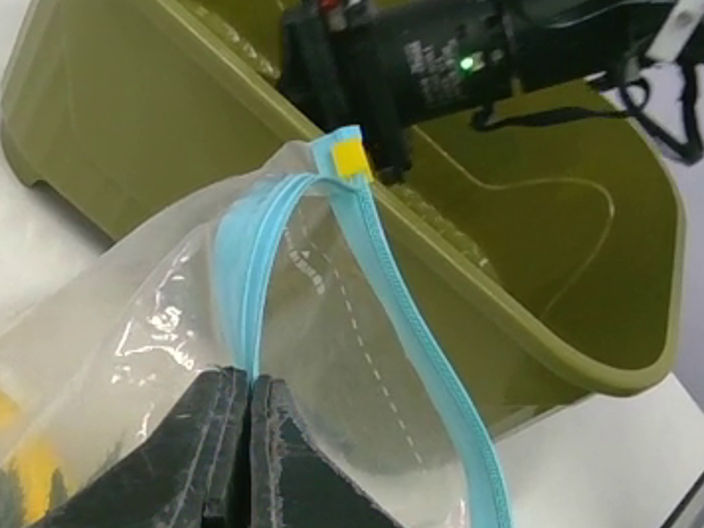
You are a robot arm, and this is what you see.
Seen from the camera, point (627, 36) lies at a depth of 38.2 centimeters.
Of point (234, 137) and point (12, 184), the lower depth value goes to point (234, 137).
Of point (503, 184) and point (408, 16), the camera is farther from point (503, 184).
